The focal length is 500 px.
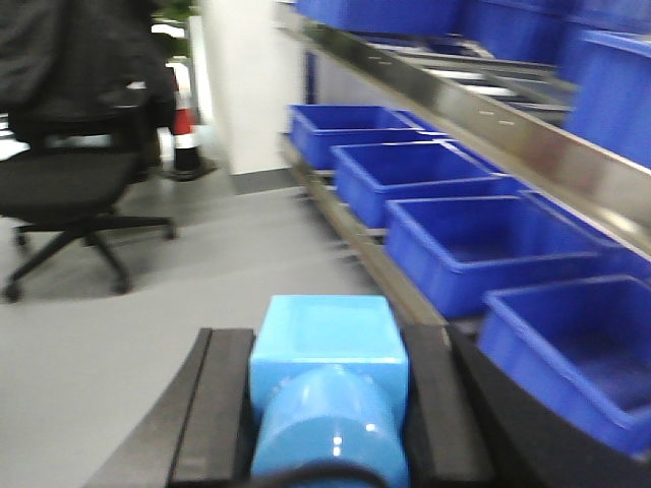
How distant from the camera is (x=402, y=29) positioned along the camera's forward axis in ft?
3.93

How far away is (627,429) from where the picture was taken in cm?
77.1

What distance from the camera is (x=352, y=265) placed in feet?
6.71

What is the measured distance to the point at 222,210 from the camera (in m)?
2.42

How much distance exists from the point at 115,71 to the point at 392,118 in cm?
110.1

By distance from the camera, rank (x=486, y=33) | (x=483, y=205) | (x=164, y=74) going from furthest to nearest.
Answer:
(x=164, y=74)
(x=483, y=205)
(x=486, y=33)

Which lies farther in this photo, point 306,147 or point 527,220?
point 306,147

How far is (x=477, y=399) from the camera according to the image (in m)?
0.09

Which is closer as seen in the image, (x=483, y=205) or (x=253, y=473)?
(x=253, y=473)

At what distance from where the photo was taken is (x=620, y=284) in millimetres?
1102

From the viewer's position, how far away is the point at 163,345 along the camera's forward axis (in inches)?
65.22

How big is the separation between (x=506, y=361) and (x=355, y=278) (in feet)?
3.40

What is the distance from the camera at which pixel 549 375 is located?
896 mm

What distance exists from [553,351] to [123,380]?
1.22 meters

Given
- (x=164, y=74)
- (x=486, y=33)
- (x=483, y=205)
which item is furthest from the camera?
(x=164, y=74)

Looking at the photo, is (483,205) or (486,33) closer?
(486,33)

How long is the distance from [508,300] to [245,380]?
3.481 feet

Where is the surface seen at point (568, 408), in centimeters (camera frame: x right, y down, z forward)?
(41.1, 30.4, 84.9)

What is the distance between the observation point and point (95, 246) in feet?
6.28

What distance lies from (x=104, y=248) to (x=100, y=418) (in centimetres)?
69.8

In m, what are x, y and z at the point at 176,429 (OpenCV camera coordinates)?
(-0.024, 0.033, 0.083)

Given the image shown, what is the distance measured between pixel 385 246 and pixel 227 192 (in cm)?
132.5

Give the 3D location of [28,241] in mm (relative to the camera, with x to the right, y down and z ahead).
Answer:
(-1256, 63, 2180)
